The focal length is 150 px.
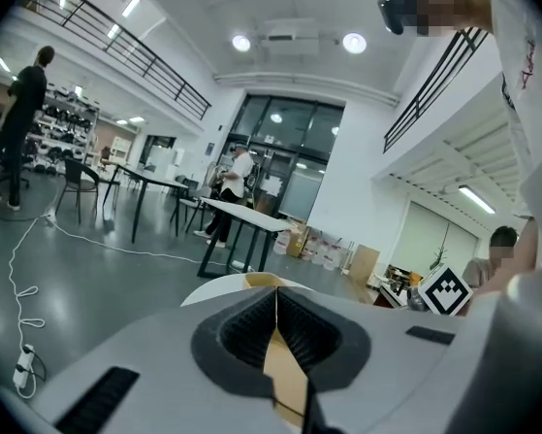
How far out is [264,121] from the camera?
4389 millimetres

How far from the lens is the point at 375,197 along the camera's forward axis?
3.19 m

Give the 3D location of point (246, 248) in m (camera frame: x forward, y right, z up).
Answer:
(2.572, -0.433, -0.555)

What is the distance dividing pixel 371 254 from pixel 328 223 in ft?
4.47

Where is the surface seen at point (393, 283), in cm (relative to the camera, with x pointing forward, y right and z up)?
(130.8, 139.5, -76.9)

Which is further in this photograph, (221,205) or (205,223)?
(205,223)

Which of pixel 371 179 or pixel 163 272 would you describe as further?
pixel 371 179

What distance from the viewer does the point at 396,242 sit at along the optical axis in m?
3.04

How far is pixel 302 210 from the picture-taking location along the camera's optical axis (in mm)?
4027

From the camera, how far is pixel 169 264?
1.25 m

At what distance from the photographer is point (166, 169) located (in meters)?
4.34

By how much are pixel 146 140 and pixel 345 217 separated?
8774 mm

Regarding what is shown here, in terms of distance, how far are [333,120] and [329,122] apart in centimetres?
14.1

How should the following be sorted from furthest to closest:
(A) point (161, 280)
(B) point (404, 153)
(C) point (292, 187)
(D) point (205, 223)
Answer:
(C) point (292, 187), (D) point (205, 223), (B) point (404, 153), (A) point (161, 280)

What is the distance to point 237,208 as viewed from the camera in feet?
4.52

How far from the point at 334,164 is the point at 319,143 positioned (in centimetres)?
92.3

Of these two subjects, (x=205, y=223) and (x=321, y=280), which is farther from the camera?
(x=205, y=223)

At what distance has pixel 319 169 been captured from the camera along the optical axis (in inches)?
152.89

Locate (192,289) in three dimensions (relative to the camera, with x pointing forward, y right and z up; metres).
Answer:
(1.083, -0.659, -0.612)

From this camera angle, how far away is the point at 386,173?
2.59 metres

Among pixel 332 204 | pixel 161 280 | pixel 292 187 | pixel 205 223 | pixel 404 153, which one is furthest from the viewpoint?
pixel 292 187

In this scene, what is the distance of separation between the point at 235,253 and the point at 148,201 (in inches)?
99.78

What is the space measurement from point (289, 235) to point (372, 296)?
217.4 centimetres
